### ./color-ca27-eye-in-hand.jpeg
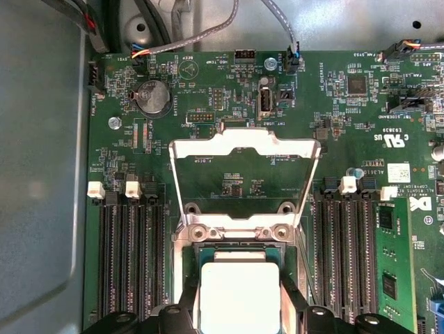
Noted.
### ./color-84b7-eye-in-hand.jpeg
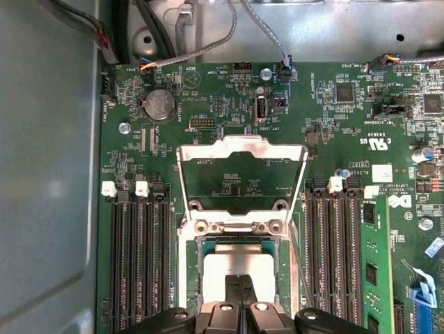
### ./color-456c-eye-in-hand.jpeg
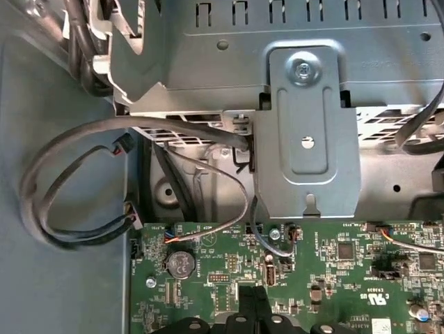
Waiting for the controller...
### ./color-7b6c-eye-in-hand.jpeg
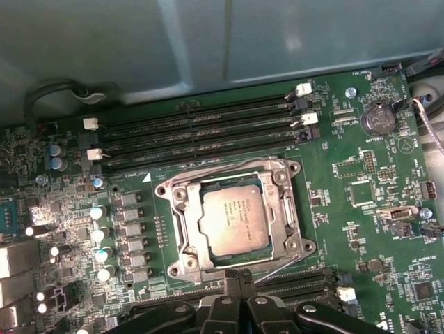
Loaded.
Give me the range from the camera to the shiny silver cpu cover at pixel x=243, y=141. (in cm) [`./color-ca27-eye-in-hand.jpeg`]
10.8

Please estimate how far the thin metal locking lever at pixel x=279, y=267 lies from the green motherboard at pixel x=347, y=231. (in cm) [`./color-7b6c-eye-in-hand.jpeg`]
5.5

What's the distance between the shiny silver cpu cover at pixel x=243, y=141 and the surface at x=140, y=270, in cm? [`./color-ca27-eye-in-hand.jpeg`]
10.1

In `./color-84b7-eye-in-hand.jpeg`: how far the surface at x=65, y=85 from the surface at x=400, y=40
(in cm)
22.7

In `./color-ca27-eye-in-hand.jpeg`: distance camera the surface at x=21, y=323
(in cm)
11.4

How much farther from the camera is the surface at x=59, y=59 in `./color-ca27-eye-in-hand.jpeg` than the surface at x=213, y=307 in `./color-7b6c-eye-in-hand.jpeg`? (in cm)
4.1

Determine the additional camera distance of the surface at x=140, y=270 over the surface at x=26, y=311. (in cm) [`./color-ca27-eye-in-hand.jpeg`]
4.0

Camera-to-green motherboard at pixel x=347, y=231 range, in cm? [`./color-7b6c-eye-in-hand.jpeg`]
19.2

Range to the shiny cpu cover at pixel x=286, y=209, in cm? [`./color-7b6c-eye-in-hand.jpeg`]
18.7

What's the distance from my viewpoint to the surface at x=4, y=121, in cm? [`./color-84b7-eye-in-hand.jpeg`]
10.8

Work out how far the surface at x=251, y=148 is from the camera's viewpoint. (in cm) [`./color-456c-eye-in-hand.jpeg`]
14.6

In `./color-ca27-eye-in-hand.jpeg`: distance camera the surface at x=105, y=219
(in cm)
15.8

